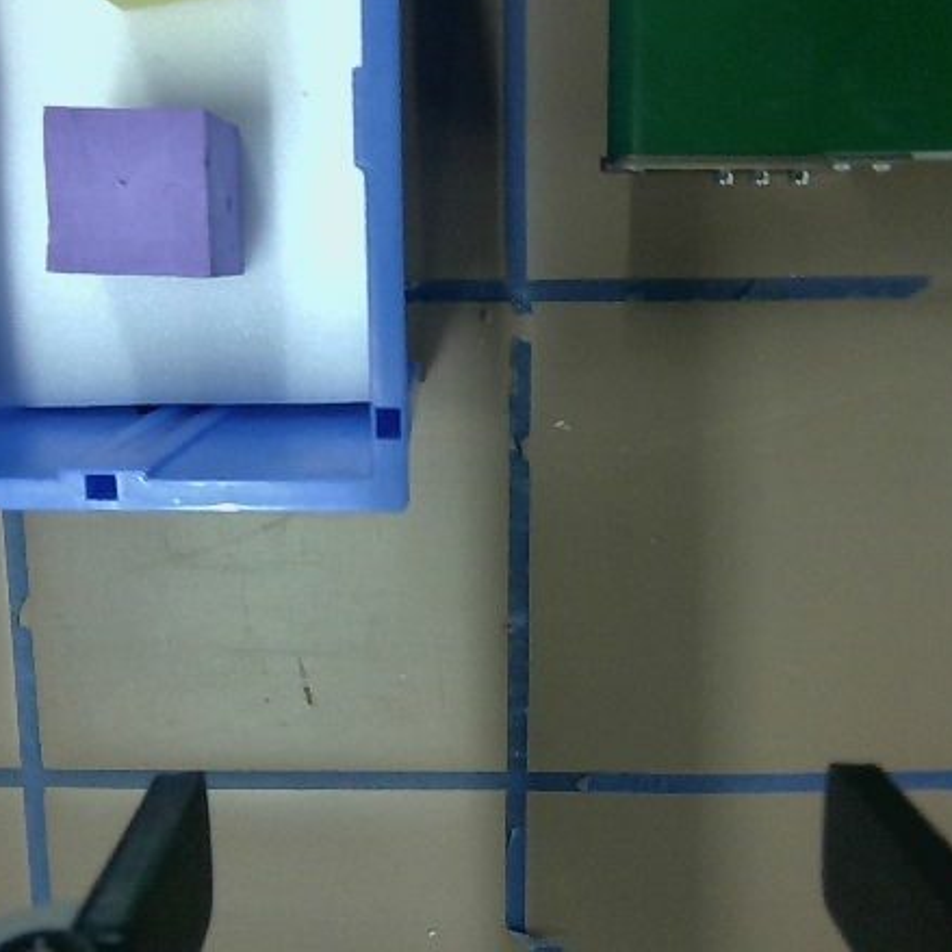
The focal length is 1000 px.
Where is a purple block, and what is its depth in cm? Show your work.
Position in the image: (144, 181)
Edges: (48, 193), (239, 193)
Size in the image = 239 − 48 = 191 px
Real size ≈ 7.3 cm
Distance = focal length × real size / size in the image = 1000 × 7.3 / 191 = 38.2 cm
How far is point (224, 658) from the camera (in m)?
0.487
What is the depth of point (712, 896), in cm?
50.0
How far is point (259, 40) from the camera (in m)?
0.408
